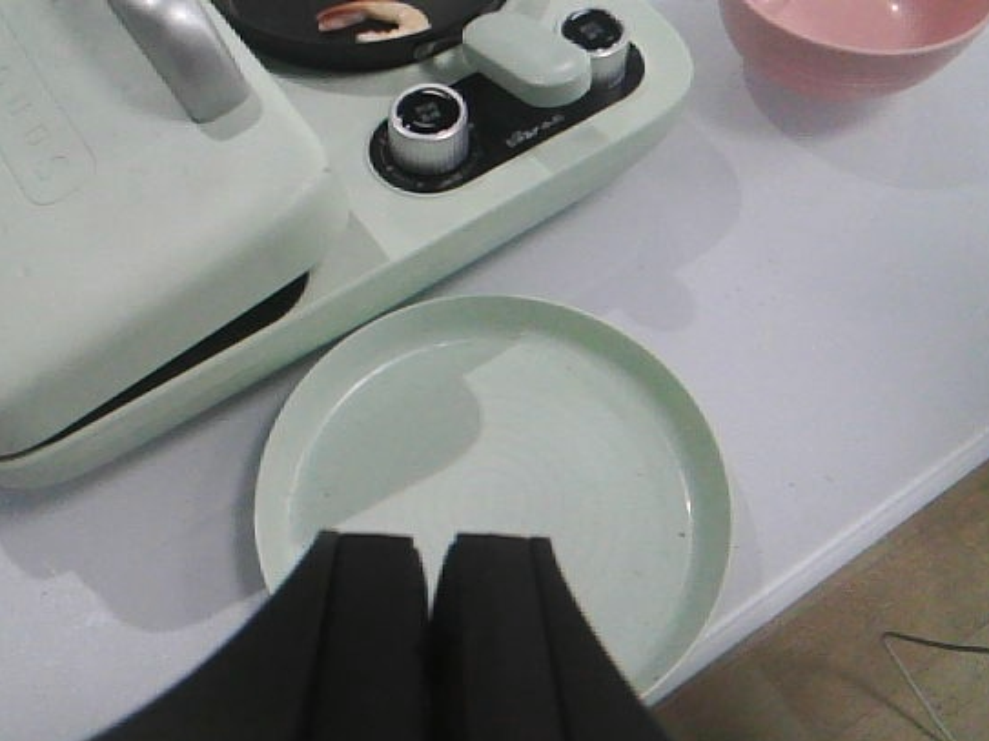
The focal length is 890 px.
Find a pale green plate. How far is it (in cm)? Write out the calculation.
Pixel: (467, 414)
Edges: (282, 408), (729, 536)
Span in the image = sqrt((729 - 282)**2 + (536 - 408)**2) = 465 px
Physical span ~ 18.3 cm
Depth = focal length * physical span / span in the image = 890 * 18.3 / 465 = 35.0 cm
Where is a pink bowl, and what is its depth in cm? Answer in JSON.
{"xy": [840, 50], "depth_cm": 40.6}
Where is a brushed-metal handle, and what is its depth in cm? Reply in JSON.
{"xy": [175, 35], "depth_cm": 28.8}
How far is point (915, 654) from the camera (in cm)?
108.2
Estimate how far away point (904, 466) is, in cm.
36.9
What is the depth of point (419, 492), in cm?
36.3
